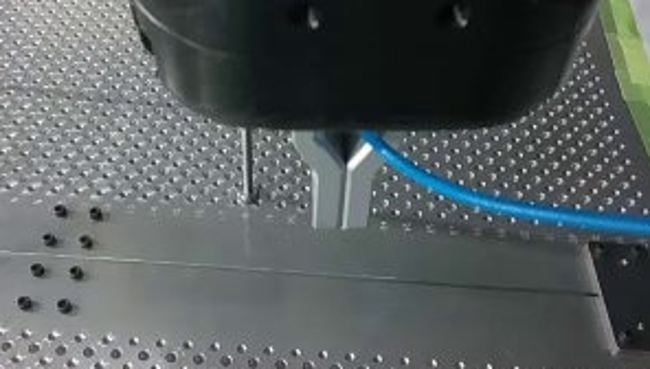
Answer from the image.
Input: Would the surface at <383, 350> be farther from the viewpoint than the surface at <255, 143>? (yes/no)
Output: No
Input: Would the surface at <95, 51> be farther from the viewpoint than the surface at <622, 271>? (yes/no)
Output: Yes
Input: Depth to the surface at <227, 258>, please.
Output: The surface at <227, 258> sits about 54.5 cm away.
